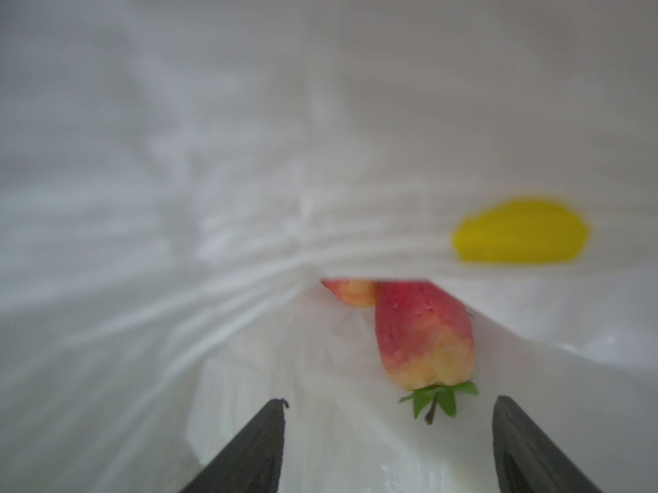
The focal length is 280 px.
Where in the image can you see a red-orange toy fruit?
[353,292]

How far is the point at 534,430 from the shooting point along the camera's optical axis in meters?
0.067

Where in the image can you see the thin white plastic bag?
[214,171]

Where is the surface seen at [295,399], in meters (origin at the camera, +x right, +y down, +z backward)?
(-0.022, 0.100, -0.195)

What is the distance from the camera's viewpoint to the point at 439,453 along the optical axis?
5.63 inches

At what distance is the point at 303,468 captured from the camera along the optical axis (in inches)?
6.80

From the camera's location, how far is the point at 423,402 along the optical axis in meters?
0.156

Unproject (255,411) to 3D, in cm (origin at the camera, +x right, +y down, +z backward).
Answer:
(-5.1, 11.0, -20.3)

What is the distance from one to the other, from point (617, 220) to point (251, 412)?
263 millimetres

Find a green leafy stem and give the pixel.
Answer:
[446,401]

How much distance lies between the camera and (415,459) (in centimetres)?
14.7

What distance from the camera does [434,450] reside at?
14.5 centimetres

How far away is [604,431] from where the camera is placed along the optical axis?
114 mm

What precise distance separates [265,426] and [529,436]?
71mm

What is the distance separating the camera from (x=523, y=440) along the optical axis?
0.213 feet
